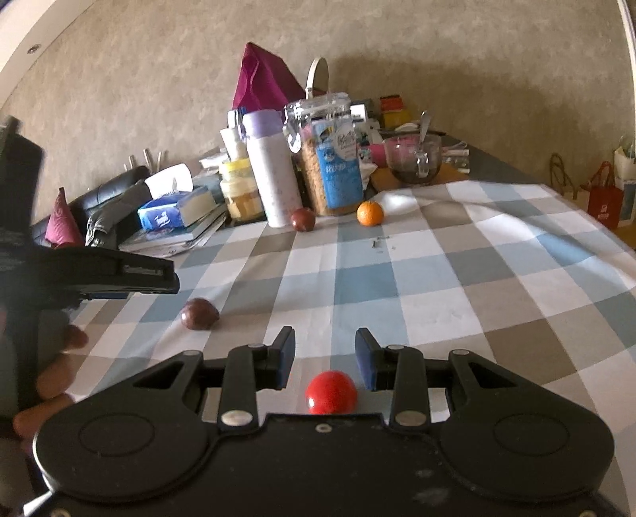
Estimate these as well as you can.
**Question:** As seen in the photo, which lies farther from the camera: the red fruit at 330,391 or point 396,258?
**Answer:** point 396,258

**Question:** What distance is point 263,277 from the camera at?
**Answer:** 35.7 cm

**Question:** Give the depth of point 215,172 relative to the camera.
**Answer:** 75.3 cm

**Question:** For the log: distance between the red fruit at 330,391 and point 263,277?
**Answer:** 21.1 cm

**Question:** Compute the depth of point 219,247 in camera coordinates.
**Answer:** 46.3 cm

